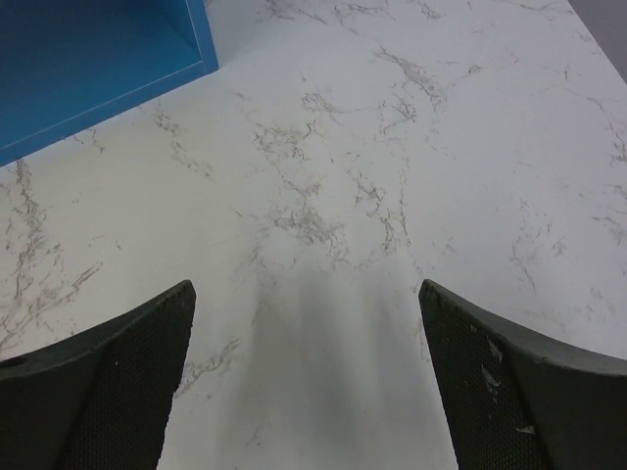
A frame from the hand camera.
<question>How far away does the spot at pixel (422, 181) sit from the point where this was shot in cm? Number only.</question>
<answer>24.5</answer>
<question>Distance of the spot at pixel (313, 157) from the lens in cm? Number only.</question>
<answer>25.3</answer>
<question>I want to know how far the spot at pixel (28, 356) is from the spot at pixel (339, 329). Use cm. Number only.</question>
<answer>14.1</answer>
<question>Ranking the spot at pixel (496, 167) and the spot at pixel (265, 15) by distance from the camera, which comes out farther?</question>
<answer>spot at pixel (265, 15)</answer>
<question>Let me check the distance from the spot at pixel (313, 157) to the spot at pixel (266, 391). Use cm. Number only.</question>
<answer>14.6</answer>
